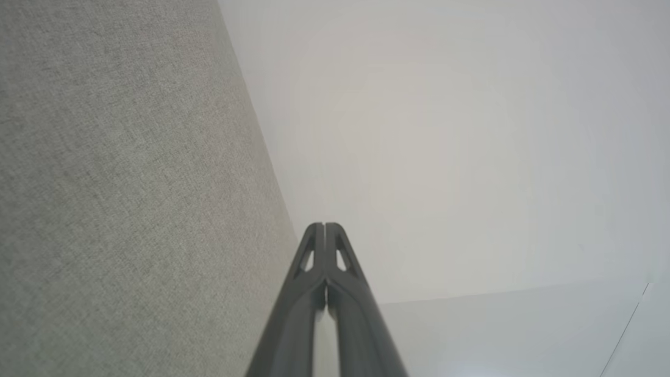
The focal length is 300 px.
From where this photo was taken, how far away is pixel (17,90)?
Roughly 0.119 meters.
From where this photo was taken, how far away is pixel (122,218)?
Roughly 0.165 meters.
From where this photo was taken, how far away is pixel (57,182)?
Roughly 0.133 meters.
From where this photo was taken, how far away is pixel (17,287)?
Roughly 0.115 meters.
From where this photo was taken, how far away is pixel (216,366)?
Roughly 0.226 meters.
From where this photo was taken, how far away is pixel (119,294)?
Roughly 0.157 meters.
